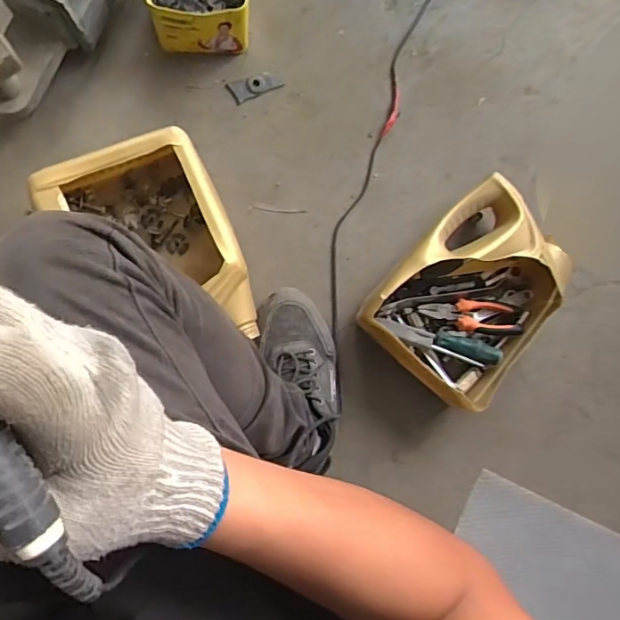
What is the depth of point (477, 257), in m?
0.666
